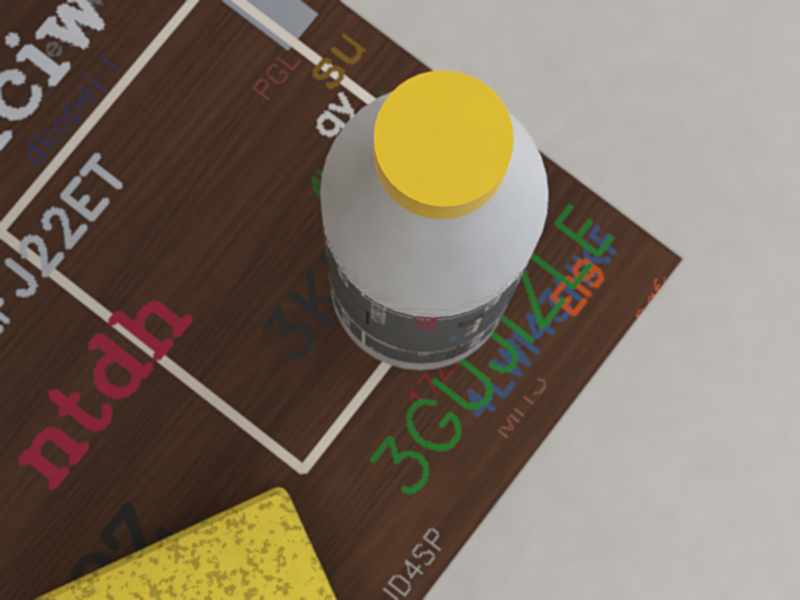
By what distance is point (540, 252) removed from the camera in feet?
1.77

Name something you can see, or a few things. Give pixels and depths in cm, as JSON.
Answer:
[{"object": "bottle", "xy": [430, 219], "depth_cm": 38.7}]

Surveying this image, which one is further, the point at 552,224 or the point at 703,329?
the point at 703,329

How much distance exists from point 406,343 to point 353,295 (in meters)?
0.04

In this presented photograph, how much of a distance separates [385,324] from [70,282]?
12.5cm

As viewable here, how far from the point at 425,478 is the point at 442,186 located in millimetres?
178

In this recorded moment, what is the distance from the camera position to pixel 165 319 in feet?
1.75

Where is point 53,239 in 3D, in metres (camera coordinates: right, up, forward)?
(-0.108, 0.019, 0.538)

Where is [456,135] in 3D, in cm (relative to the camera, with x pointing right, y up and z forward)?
(1.2, 3.5, 37.0)

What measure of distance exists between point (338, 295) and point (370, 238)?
3.27 inches

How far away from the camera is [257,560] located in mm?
495

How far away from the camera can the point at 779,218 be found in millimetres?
1438

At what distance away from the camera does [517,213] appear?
40.4 centimetres

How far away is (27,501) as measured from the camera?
0.53 m

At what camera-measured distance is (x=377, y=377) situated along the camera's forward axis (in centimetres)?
53.3

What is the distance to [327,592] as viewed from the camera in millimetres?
495

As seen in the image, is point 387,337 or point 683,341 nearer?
point 387,337

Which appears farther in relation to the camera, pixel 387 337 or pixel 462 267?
pixel 387 337
